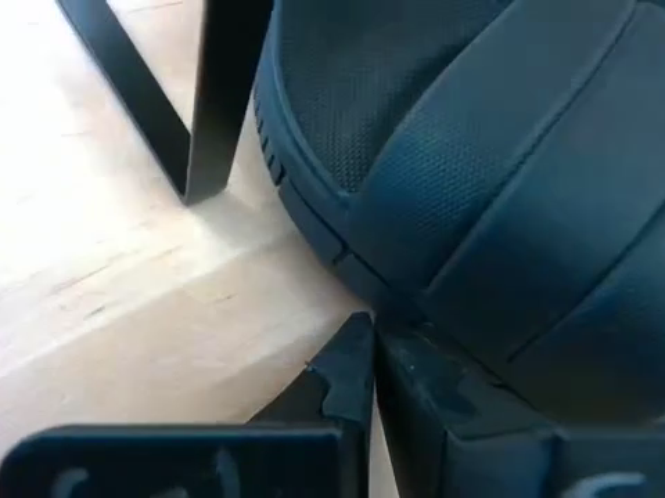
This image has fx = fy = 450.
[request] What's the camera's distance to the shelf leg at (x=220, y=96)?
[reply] 7.6 centimetres.
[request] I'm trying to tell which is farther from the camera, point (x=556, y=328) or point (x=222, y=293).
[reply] Point (x=222, y=293).
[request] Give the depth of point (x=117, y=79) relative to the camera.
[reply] 11.2 centimetres.
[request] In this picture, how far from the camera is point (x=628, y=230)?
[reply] 7.8 centimetres.
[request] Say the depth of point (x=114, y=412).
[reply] 9.0 centimetres.
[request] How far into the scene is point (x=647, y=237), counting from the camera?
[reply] 7.7 centimetres.
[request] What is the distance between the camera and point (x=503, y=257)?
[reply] 8.2 centimetres.
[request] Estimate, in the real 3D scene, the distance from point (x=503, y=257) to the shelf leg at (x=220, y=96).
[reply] 5.7 centimetres.
